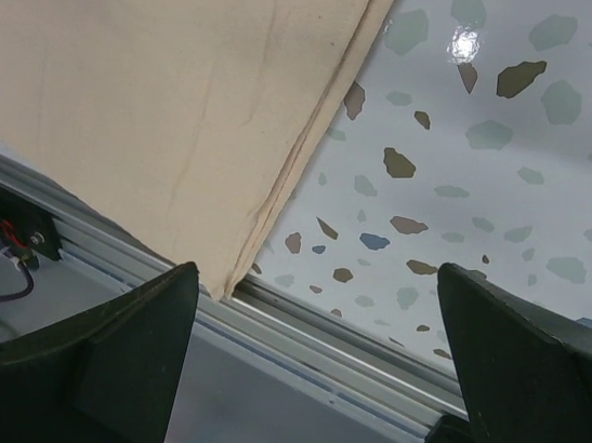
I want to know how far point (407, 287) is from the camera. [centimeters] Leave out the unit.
26.4
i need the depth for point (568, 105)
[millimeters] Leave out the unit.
163
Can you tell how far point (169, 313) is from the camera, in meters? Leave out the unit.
0.122
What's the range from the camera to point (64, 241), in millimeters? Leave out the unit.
464
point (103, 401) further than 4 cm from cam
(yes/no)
Yes
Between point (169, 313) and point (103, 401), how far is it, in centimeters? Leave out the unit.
3.6
